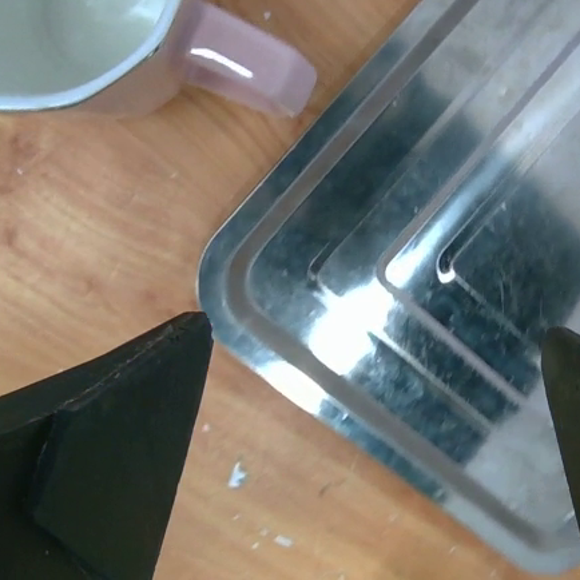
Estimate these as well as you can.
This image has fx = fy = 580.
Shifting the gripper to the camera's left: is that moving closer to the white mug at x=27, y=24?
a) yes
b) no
a) yes
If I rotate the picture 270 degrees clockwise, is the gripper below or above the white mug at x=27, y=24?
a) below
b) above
b) above
